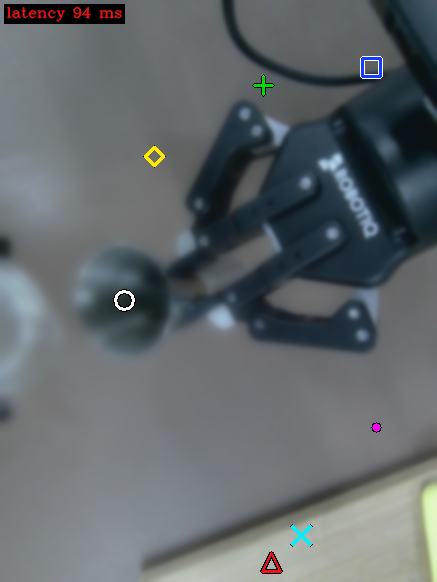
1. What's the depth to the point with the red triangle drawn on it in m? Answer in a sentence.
The distance from the camera to the point with the red triangle drawn on it comes out to 0.325 m.
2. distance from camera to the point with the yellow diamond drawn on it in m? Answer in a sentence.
The z-distance from the camera to the point with the yellow diamond drawn on it is 0.348 m.
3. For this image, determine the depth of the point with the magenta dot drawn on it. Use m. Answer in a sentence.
The point with the magenta dot drawn on it lies at roughly 0.354 m from the camera.
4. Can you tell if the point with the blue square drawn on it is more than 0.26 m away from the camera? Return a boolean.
true
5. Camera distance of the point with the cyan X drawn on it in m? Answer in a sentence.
Looking through the camera, the point with the cyan X drawn on it is about 0.328 m away.
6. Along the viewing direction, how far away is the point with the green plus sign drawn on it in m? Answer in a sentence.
The distance between the lens and the point with the green plus sign drawn on it is 0.358 m.
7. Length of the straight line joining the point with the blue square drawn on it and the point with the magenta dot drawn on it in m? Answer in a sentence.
From the point with the blue square drawn on it to the point with the magenta dot drawn on it it is 0.311 m.
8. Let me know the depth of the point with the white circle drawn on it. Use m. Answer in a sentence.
Along the camera's viewing axis, the point with the white circle drawn on it is 0.194 m out.
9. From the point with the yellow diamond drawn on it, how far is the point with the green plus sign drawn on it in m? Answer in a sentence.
The real-world distance between the point with the yellow diamond drawn on it and the point with the green plus sign drawn on it is approximately 0.111 m.
